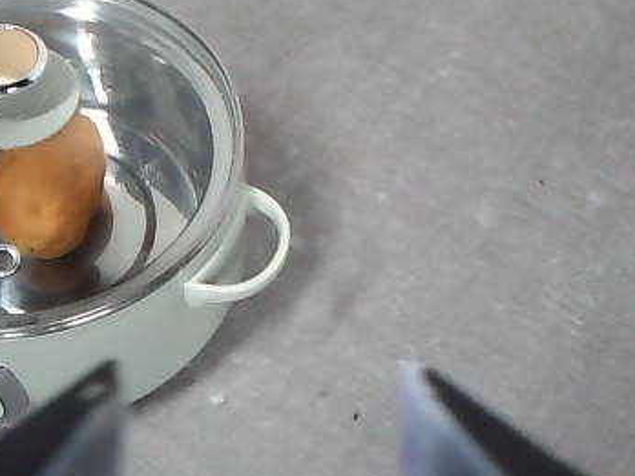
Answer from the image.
From where the picture was taken, pixel 139,148 is about 51 centimetres away.
For pixel 431,208 versus pixel 291,424, the deeper object is pixel 431,208.
The offset in depth of pixel 135,345 relative to pixel 458,455 is 32 centimetres.
In this image, the depth of pixel 114,382 is roughly 12 centimetres.
Pixel 2,55 appears at a camera distance of 38 centimetres.
A string stretched from pixel 114,382 to pixel 458,455 would measure 5 centimetres.
